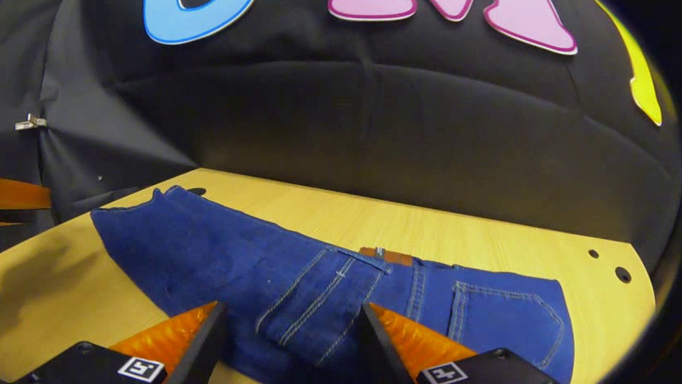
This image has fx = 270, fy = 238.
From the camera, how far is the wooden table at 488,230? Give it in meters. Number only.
0.40
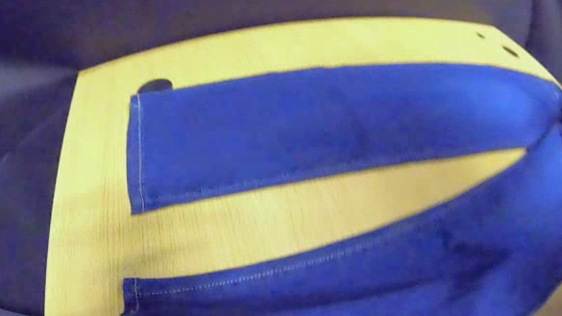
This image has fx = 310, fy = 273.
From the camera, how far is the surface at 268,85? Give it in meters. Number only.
0.38
